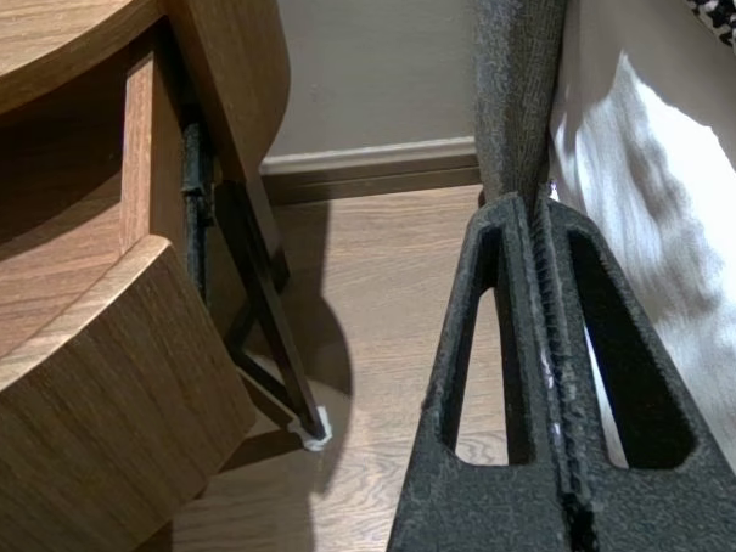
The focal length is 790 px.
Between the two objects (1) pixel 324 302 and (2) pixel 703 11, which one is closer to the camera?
(2) pixel 703 11

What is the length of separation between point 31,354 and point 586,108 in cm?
35.1

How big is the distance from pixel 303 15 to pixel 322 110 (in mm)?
143

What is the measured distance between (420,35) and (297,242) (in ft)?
1.13

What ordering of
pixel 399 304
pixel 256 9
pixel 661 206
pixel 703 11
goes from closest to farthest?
pixel 703 11 → pixel 661 206 → pixel 256 9 → pixel 399 304

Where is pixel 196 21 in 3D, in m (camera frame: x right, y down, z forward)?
(-0.090, -0.136, 0.423)

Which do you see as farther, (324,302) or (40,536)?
(324,302)

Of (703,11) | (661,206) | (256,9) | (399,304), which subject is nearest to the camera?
(703,11)

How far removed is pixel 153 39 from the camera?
42.8 centimetres

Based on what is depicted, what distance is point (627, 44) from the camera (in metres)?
0.41

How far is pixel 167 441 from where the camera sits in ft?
1.13

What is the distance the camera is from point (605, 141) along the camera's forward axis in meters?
0.46

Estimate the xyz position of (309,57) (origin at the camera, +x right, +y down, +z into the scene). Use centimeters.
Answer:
(-6.6, -25.4, 91.4)

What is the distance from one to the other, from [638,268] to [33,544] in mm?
301

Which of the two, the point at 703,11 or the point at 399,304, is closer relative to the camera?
the point at 703,11

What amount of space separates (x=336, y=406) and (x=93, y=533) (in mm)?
585

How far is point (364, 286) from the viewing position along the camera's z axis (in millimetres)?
1023

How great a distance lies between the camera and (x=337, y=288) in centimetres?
102.5

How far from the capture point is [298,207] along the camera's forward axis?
1.13 m

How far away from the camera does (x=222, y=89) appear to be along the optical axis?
456 mm

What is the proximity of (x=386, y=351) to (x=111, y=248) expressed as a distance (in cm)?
54.5

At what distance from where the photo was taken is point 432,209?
1.10 metres

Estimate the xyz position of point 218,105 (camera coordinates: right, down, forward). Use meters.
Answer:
(-0.085, -0.099, 0.459)
